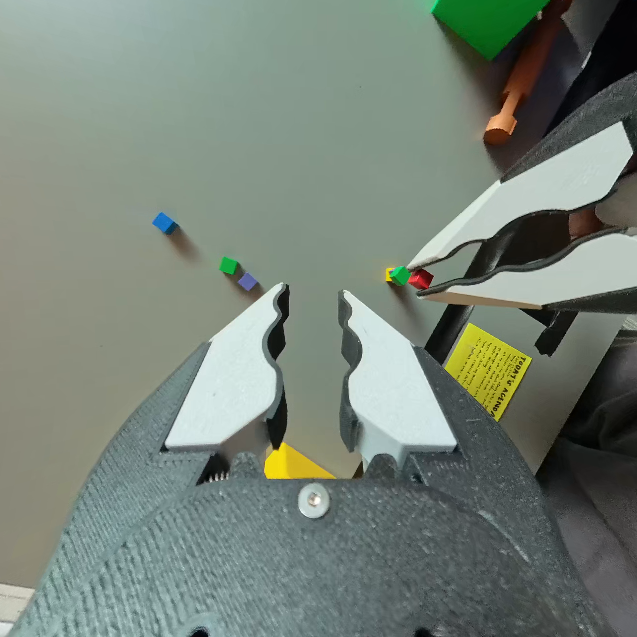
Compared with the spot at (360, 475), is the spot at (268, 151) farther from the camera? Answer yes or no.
no
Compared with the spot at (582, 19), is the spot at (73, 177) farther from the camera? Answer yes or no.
no
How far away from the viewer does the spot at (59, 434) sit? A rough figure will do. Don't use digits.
twenty centimetres
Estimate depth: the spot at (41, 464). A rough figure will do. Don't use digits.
twenty centimetres
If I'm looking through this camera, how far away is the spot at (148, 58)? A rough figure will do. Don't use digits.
eighteen centimetres
